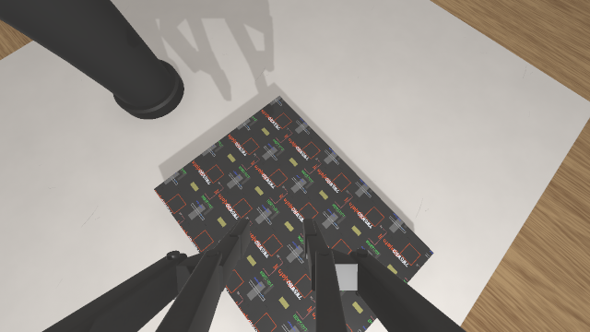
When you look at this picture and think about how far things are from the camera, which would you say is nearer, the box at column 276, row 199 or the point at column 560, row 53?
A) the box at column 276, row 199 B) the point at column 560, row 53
A
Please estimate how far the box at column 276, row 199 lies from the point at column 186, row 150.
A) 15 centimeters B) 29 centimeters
A
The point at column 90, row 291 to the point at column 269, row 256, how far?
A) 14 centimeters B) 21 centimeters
B
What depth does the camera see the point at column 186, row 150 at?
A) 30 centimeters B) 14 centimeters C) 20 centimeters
A
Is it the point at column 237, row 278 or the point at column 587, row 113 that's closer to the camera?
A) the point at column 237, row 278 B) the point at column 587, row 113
A
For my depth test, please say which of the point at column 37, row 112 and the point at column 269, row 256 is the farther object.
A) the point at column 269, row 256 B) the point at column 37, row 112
B
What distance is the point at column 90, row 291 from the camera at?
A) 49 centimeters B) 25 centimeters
B
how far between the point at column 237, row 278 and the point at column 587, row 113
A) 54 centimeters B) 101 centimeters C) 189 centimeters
A
